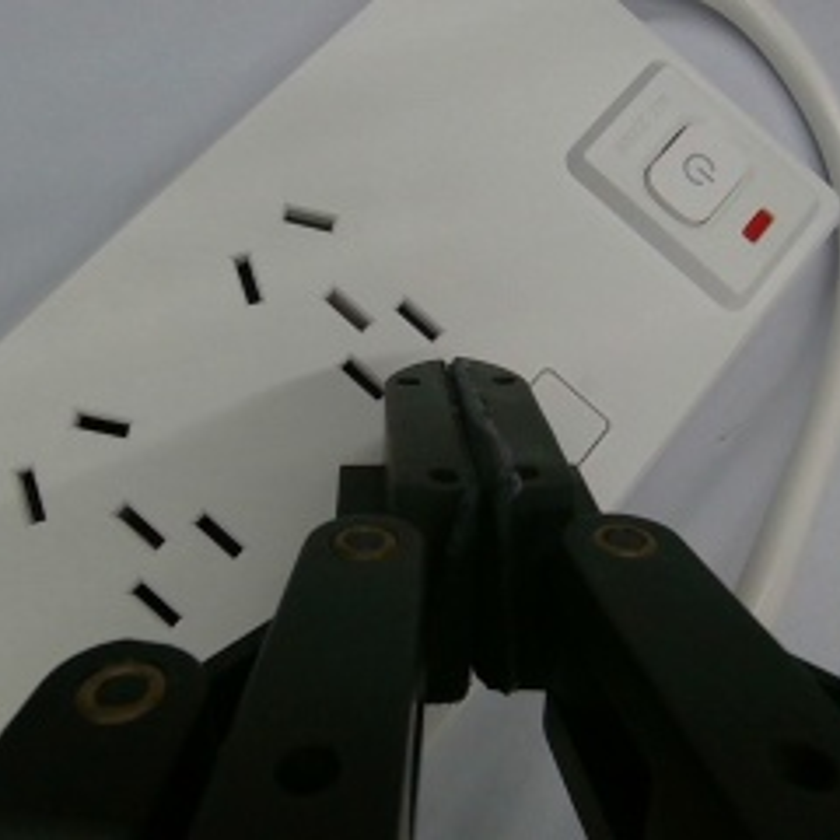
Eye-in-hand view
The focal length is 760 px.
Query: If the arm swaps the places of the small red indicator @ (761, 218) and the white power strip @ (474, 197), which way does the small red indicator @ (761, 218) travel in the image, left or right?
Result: Left
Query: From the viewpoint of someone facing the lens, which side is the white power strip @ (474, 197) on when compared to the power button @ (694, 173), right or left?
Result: Right
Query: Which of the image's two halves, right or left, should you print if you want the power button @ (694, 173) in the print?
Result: Right
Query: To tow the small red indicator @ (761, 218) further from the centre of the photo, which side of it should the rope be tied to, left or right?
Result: Right
